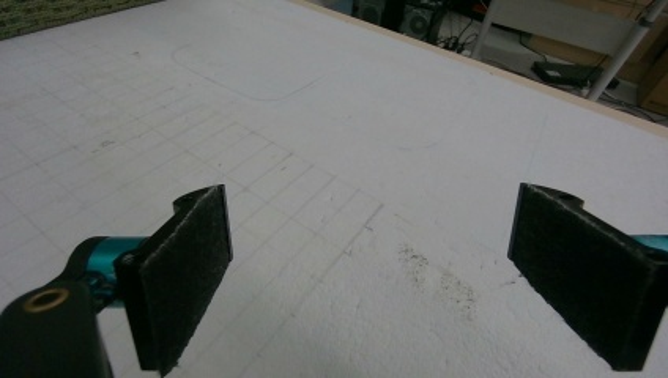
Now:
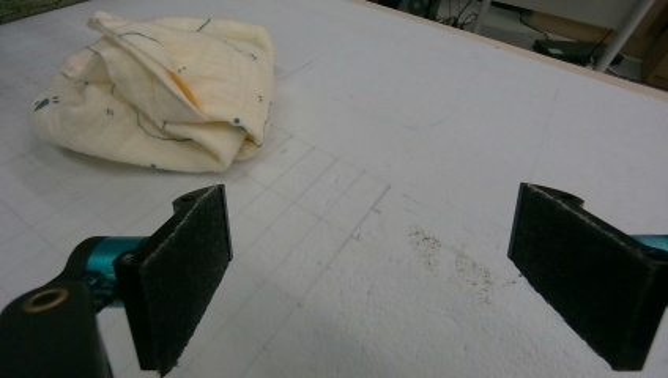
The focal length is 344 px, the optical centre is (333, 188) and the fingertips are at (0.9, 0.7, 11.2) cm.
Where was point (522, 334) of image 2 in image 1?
[500, 350]
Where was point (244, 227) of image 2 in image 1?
[244, 240]
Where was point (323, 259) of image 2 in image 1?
[317, 272]
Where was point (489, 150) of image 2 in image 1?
[478, 173]
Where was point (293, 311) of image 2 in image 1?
[287, 321]
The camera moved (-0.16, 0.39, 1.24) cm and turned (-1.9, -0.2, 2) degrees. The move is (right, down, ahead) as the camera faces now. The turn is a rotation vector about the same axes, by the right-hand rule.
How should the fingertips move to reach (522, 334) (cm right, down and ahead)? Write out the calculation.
Same point in image 1: (500, 350)
Lens distortion: small
Without the rotation = (500, 350) rotated by (1.9, 0.2, -2) degrees = (504, 331)
Shift in x = 504 − 522 = -18 px
Pixels from centre = 504 − 333 = 171 px
Depth = (focal length × move right − pixels from centre × move ahead) / shift = (344 × (-0.16) − 171 × 1.24) / (-18) = (-55.04 − 212.04) / (-18) = -267.08 / (-18) = 14.8 cm
Right of the camera = (x − centre x) × depth / focal length = (522 − 333) × 14.8 / 344 = 8.1 cm
Down from the camera = (y − centre y) × depth / focal length = (334 − 188) × 14.8 / 344 = 6.3 cm
Offset = (right, down, depth) − fingertips = (8.1, 6.3, 14.8) − (0.9, 0.7, 11.2) = (7.2, 5.6, 3.6) cm
Between the fingers? no
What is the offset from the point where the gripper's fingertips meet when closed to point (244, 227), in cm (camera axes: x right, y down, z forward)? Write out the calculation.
Same point in image 1: (244, 240)
Lens distortion: small
Without the rotation = (244, 240) rotated by (1.9, 0.2, -2) degrees = (247, 231)
Shift in y = 231 − 227 = 4 px, too small to triangulate
Depth ≈ 18.5 cm
Right of the camera = (x − centre x) × depth / focal length = (244 − 333) × 18.5 / 344 = -4.8 cm
Down from the camera = (y − centre y) × depth / focal length = (227 − 188) × 18.5 / 344 = 2.1 cm
Offset = (right, down, depth) − fingertips = (-4.8, 2.1, 18.5) − (0.9, 0.7, 11.2) = (-5.7, 1.4, 7.3) cm
Between the fingers? no
